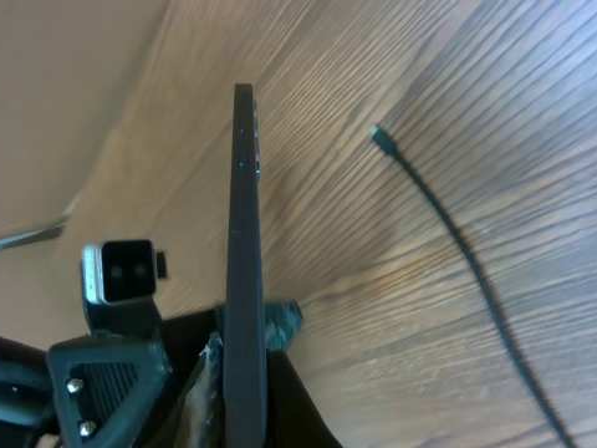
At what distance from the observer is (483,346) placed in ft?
1.096

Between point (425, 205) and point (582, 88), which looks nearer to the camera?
point (582, 88)

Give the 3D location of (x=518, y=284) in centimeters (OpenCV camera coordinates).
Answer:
(15.7, 4.3, 30.8)

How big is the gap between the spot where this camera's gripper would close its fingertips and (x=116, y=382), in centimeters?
11.8

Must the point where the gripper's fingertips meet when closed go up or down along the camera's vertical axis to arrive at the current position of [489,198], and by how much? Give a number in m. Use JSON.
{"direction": "up", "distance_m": 0.053}

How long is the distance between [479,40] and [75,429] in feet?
1.103

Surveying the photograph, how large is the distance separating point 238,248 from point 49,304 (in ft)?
3.103

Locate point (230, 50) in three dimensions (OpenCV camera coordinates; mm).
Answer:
(-72, -183, 419)

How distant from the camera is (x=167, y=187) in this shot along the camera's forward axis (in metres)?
0.544

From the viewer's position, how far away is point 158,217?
1.882 feet

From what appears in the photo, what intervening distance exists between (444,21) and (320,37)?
105mm

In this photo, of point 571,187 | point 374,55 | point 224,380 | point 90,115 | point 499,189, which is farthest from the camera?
point 90,115

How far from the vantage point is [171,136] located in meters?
0.511

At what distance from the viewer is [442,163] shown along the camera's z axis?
32.0 cm

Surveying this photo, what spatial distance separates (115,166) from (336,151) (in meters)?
0.410

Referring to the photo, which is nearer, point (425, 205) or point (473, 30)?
point (473, 30)

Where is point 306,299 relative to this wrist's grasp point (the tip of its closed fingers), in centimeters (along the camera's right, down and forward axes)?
(1.7, 4.6, 34.1)

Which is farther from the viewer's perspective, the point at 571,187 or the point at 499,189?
the point at 499,189

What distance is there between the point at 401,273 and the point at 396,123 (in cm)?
12.7

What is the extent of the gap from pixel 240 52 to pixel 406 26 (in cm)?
17.4

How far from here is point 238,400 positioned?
2.64 inches

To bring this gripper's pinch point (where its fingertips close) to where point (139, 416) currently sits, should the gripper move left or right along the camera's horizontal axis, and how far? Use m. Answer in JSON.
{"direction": "left", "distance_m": 0.060}

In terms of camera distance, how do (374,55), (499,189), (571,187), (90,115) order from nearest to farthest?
(571,187), (499,189), (374,55), (90,115)

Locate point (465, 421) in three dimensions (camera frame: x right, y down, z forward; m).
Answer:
(0.141, 0.167, 0.357)

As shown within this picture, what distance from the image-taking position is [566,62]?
262 millimetres

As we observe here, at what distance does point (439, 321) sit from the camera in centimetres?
35.1

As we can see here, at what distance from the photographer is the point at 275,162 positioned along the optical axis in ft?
1.367
